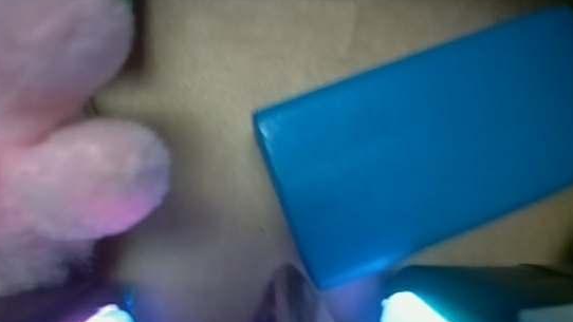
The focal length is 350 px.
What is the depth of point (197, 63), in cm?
6.8
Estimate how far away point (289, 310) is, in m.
0.054
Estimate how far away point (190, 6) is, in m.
0.067
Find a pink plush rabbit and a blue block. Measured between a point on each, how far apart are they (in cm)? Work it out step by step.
Pink plush rabbit: pixel (26, 181), depth ≈ 3.5 cm
Blue block: pixel (409, 153), depth ≈ 5.2 cm
Offset in the image plane ≈ 4.8 cm
Depth offset = 5.2 - 3.5 = 1.7 cm
Straight-line distance = √(offset in the image plane² + depth offset²) = √(4.8² + 1.7²) = 5.1 cm
